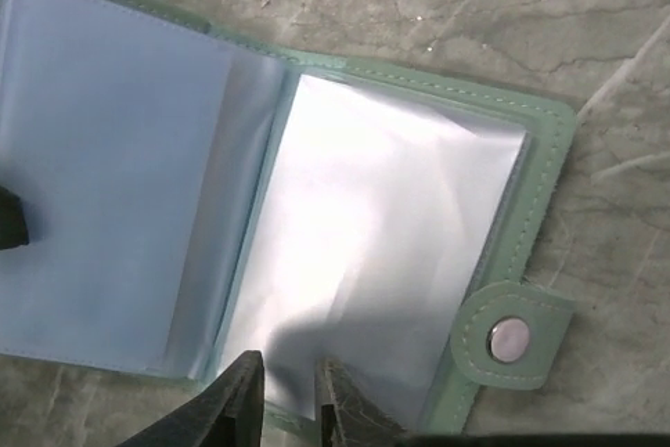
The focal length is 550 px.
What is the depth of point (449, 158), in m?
0.131
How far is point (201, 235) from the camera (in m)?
0.154
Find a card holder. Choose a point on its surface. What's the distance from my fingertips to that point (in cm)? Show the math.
Where the fingertips would meet: pixel (298, 362), depth ≈ 14.9 cm
Card holder: pixel (233, 194), depth ≈ 15.2 cm
Ahead = object depth - fingertip depth = 15.2 - 14.9 = 0.3 cm
Right of the fingertips ≈ -1.8 cm
Down from the fingertips ≈ -4.6 cm
Distance = √(ahead² + right² + down²) = √(0.3² + (-1.8)² + (-4.6)²) = 4.9 cm
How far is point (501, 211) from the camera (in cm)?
13.1
